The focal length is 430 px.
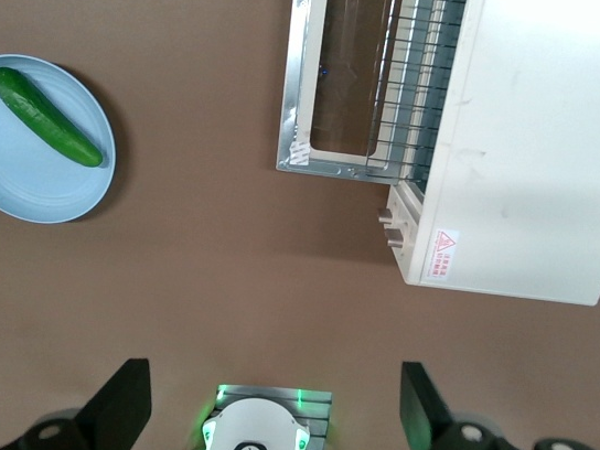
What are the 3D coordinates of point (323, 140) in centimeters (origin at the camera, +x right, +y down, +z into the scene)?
(3.3, -11.8, 59.0)

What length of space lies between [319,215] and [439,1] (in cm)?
31.7

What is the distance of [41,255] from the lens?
65.9cm

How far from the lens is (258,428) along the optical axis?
27.37 inches

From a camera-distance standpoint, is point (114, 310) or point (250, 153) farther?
point (114, 310)

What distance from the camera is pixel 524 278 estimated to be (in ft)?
1.388

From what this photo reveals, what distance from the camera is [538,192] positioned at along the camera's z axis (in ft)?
1.279

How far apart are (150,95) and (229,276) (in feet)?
0.938

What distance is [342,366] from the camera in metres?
0.722

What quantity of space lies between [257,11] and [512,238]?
1.328 feet

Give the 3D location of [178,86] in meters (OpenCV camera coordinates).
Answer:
(-0.162, -0.185, 0.564)

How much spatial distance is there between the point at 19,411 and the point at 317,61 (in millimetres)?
789

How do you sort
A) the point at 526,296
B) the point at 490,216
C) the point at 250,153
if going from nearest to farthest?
1. the point at 490,216
2. the point at 526,296
3. the point at 250,153

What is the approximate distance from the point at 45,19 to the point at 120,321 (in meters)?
0.450

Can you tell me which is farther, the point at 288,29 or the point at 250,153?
the point at 250,153

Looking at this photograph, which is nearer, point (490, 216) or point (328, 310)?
point (490, 216)

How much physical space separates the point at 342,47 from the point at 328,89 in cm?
5.6

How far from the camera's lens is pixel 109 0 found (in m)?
0.528

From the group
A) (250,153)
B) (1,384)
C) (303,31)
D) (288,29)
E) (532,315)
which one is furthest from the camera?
(1,384)

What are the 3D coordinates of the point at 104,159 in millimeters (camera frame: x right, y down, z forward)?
(-270, -91, 589)

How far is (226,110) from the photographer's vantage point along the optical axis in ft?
1.888

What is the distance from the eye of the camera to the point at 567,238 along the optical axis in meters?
0.406

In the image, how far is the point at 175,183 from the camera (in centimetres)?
61.3
